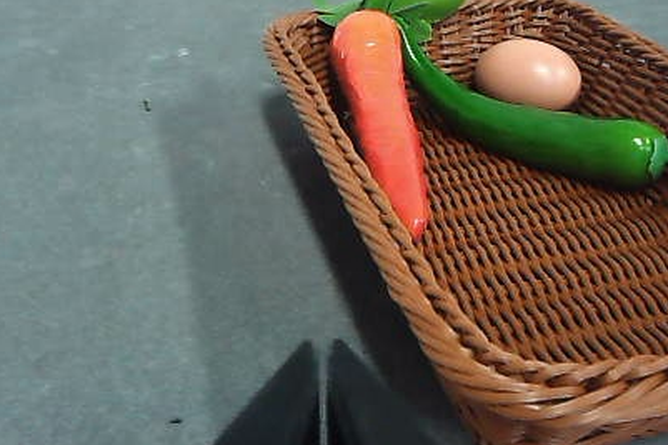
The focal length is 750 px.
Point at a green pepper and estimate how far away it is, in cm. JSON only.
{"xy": [617, 152], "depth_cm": 35.0}
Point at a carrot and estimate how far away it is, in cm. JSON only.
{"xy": [365, 45], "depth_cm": 39.1}
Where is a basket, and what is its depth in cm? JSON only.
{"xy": [587, 319], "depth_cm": 29.8}
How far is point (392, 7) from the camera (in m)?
0.422
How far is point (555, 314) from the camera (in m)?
0.300
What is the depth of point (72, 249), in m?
0.351
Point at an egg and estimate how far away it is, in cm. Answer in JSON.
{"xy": [517, 70], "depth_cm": 41.9}
